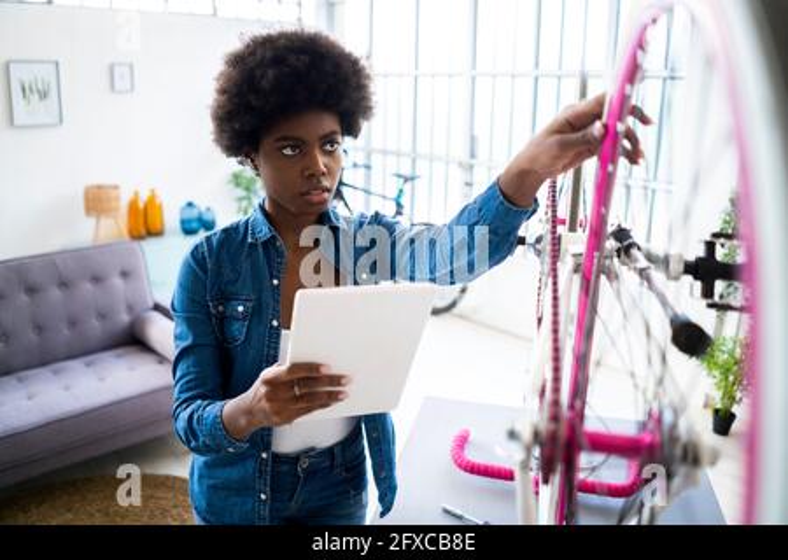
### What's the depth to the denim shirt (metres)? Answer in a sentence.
Measured from the camera, the denim shirt is 1.75 meters away.

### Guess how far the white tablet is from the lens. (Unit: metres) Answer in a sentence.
In this image, the depth of the white tablet is roughly 1.49 meters.

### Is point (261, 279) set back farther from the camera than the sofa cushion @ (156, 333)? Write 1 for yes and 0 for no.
0

